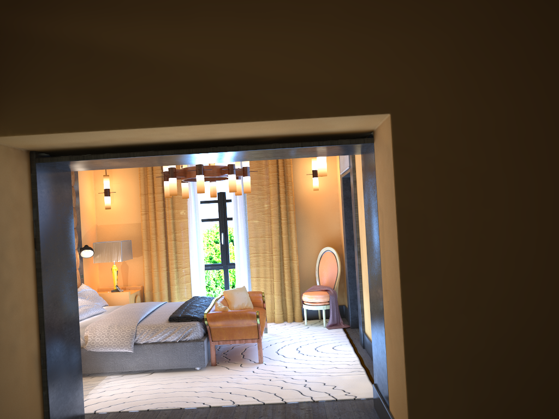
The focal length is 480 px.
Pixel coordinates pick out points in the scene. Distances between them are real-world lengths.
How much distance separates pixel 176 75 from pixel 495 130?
1.95 m

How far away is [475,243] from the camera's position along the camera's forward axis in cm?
291

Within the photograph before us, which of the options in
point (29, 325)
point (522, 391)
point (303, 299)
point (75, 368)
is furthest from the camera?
point (303, 299)

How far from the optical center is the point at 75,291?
13.2 ft

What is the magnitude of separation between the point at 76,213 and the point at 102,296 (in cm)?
126

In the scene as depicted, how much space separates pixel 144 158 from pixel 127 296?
4011mm

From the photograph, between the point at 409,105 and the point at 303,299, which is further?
the point at 303,299

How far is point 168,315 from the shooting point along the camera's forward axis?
573cm

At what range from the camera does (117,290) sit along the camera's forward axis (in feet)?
23.5

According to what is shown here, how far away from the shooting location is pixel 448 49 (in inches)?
115

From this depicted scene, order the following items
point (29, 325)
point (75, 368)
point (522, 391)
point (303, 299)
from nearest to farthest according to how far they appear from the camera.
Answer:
point (522, 391), point (29, 325), point (75, 368), point (303, 299)

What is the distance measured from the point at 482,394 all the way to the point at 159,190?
5756 mm

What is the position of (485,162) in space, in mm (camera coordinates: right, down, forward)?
(1239, -342, 2909)

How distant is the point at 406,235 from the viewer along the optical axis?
9.56 ft

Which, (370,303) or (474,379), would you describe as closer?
(474,379)

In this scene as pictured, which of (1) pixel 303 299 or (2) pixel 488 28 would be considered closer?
(2) pixel 488 28

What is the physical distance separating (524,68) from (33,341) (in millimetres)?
3687

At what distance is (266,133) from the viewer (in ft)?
11.0

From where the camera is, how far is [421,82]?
2914 millimetres

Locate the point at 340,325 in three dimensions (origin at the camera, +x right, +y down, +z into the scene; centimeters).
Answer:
(89, 155, 707)

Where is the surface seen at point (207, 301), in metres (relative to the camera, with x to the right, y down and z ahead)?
(-0.95, 1.08, 6.36)

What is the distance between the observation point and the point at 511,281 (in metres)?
2.91

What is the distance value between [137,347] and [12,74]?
10.7ft
